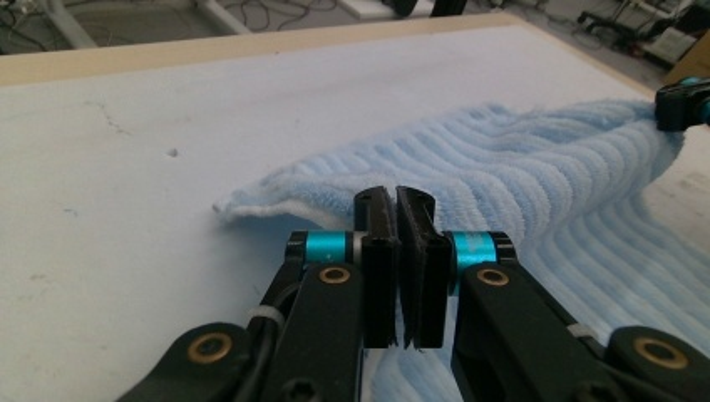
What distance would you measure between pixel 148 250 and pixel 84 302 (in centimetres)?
3.1

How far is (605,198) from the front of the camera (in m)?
0.214

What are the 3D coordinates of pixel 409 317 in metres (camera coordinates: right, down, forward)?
(0.013, 0.028, 0.087)

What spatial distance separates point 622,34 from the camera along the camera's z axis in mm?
2937

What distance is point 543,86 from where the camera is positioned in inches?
15.53

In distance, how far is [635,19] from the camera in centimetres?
310.9

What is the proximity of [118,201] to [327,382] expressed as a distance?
0.177 m

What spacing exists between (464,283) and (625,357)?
0.088ft

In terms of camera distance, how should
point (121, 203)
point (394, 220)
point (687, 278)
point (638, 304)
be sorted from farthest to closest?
point (687, 278), point (638, 304), point (121, 203), point (394, 220)

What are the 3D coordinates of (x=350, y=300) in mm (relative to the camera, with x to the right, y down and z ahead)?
(-1, 18, 65)

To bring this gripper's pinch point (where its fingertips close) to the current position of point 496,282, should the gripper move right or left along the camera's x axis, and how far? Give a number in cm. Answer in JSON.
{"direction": "right", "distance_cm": 1.8}

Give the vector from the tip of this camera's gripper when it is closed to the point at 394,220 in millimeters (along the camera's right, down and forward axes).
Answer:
(0, -3, -21)

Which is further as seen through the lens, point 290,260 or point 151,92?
point 151,92

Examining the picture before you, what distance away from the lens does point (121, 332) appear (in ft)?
0.463

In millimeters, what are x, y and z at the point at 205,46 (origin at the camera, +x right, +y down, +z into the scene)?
(-126, -130, 303)

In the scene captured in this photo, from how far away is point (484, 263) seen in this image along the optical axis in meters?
0.075

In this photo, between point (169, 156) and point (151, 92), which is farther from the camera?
point (151, 92)

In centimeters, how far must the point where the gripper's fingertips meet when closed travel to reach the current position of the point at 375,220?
2.5

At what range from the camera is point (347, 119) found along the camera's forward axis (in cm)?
27.1

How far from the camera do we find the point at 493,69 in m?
0.395

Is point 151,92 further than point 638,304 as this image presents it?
Yes

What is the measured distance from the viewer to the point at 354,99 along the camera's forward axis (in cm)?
29.2

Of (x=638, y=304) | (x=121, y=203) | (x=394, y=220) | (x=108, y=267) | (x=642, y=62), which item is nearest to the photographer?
(x=394, y=220)

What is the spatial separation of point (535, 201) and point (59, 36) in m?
1.754

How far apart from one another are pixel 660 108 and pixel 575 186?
91 millimetres

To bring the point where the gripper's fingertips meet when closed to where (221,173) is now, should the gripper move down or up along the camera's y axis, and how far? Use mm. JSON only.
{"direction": "up", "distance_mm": 23}

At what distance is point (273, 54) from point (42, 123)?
0.174 m
